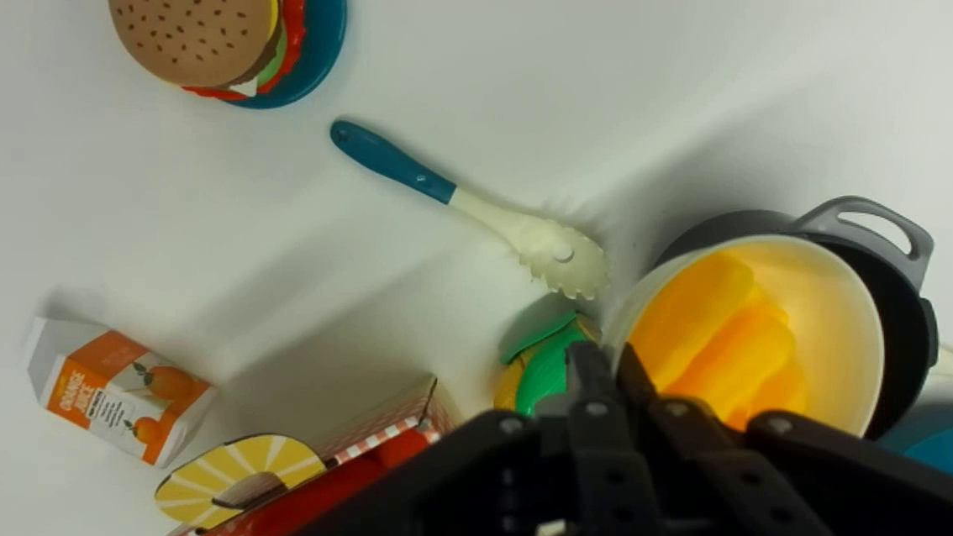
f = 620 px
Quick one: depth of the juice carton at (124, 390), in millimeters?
Around 342 mm
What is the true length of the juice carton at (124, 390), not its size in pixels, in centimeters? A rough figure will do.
Around 10 cm
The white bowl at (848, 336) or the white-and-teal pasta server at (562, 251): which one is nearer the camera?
The white bowl
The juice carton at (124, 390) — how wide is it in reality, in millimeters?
Around 56 mm
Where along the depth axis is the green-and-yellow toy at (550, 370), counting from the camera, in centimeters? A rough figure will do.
Around 33 cm
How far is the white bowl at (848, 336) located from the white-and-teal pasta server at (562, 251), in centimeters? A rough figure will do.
Around 17 cm
